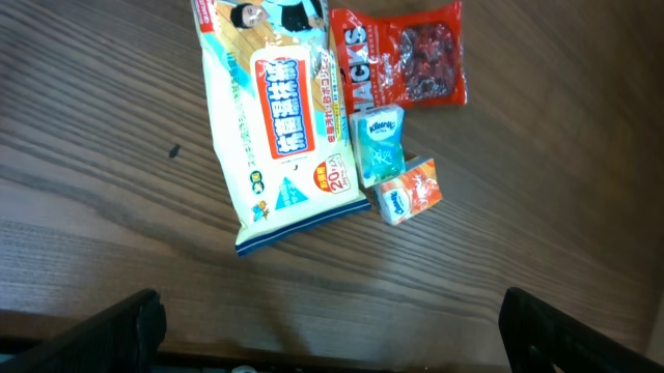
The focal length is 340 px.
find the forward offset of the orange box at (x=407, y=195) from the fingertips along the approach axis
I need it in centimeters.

24

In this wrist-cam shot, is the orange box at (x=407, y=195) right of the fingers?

Yes

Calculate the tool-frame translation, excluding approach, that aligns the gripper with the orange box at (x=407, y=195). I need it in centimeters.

right: 8; down: 9

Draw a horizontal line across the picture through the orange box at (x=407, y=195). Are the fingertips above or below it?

Below

